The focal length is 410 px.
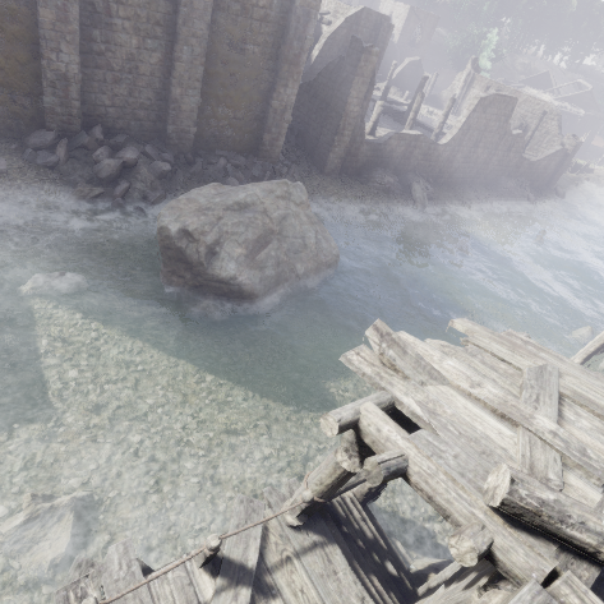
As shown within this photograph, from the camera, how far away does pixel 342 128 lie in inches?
955

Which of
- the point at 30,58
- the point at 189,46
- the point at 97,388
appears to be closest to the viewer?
the point at 97,388

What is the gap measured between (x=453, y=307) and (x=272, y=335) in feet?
34.3

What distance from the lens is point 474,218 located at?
31148mm

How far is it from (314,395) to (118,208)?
431 inches

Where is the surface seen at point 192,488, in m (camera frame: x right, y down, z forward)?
(-2.49, 4.21, 9.08)

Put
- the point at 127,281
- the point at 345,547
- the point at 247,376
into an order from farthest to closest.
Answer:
the point at 127,281 → the point at 247,376 → the point at 345,547

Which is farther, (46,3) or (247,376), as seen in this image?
(46,3)

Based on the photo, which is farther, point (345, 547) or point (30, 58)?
point (30, 58)

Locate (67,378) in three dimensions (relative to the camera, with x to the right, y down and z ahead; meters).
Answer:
(-6.10, 1.99, 10.27)

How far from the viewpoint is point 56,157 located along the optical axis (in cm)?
1612

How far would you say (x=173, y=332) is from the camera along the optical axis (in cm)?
1279

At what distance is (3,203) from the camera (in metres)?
14.1

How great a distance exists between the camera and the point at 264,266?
1453 cm

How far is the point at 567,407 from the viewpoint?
6.16m

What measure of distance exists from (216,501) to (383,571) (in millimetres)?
3753

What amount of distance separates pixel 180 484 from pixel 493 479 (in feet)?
23.4

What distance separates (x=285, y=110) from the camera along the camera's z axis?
21098 millimetres

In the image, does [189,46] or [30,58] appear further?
[189,46]

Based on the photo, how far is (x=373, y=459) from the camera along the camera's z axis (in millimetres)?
4629

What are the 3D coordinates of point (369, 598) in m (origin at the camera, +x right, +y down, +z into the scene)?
(0.98, 4.34, 6.02)

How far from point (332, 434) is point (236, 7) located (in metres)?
19.1

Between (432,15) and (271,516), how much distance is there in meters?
68.1
